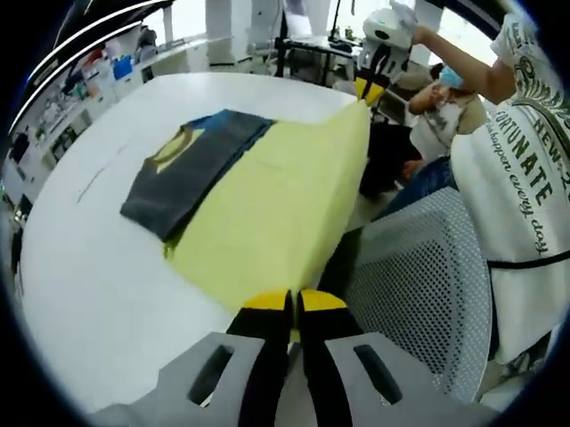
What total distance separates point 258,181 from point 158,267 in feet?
0.650

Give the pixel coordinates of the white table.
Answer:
(98, 294)

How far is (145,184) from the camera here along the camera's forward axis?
0.272m

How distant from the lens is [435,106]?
60.1 cm

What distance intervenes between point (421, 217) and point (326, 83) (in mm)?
2039

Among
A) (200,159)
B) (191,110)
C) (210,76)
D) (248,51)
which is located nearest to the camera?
(200,159)

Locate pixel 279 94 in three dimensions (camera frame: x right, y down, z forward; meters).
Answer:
(-0.039, -0.342, 0.489)

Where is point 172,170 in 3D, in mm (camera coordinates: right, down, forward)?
(-221, -72, 293)

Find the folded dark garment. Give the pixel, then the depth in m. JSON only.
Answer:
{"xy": [191, 169], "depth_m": 0.297}

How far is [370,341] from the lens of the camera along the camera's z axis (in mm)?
54

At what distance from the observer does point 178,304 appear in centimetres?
18.3

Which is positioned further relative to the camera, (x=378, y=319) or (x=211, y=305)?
(x=211, y=305)

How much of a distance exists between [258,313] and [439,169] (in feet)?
0.690

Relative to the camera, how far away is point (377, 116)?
4.740ft

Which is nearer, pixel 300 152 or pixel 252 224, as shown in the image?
pixel 252 224

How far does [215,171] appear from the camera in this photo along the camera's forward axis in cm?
29.8

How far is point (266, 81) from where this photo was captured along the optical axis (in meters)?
0.558

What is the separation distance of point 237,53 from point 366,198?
372.8cm

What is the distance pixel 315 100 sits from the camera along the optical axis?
0.485 metres
